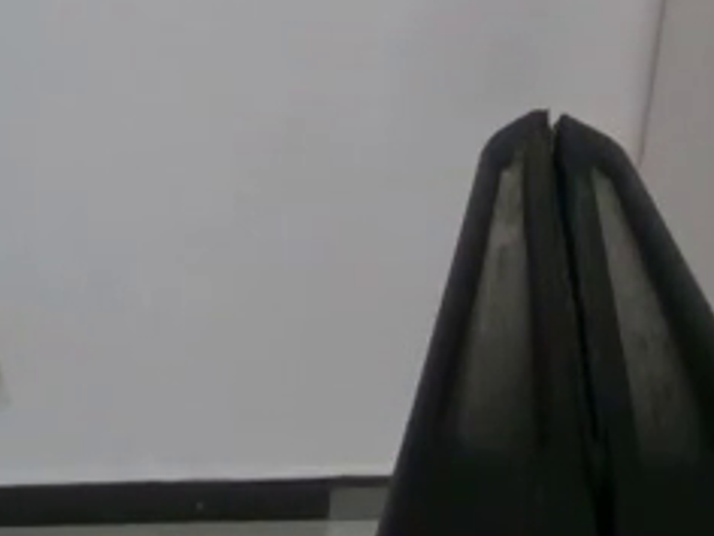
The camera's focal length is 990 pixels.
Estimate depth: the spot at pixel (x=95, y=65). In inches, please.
25.5 inches from the camera.
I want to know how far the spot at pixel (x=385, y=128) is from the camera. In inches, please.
About 26.5 inches from the camera.
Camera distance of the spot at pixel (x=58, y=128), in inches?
Depth: 26.9 inches.
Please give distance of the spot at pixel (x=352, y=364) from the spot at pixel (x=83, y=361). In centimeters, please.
About 22.0 centimeters.
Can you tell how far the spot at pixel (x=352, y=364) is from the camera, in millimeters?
It's 840 millimeters away.
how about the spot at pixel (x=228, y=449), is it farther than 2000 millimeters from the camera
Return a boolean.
False
